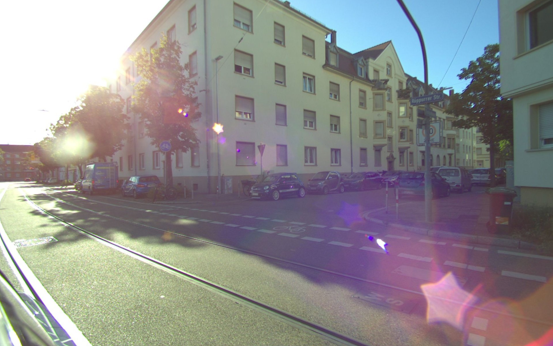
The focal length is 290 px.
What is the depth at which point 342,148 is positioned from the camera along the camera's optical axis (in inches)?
1150

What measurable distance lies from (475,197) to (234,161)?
45.9 ft

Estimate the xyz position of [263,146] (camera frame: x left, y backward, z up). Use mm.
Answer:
(854, -18266, 1652)

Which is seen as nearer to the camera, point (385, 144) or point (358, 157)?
point (358, 157)

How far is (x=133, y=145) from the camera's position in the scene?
31.0 metres

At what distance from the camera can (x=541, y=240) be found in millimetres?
5557

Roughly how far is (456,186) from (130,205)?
19.6 m

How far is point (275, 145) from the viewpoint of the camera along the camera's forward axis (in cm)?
2269

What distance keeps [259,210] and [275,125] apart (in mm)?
12341

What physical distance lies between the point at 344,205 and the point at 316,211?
262cm

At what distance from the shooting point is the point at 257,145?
21.4m

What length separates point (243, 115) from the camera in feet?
68.1

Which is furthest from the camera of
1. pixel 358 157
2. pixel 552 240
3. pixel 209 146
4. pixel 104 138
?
pixel 358 157

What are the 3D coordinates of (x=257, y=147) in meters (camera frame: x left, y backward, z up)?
(1.40, -21.37, 1.84)

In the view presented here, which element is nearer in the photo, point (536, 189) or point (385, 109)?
point (536, 189)

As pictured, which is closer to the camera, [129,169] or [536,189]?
[536,189]

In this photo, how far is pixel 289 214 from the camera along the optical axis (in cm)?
1009

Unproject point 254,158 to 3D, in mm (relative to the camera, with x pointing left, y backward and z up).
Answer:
(1636, -21187, 1015)

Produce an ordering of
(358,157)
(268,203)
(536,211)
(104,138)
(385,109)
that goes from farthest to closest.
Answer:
1. (385,109)
2. (358,157)
3. (104,138)
4. (268,203)
5. (536,211)

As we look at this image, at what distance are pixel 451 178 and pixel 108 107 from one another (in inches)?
1145

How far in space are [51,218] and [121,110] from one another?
64.5ft

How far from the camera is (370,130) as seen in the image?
109 ft

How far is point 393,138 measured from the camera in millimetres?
37403
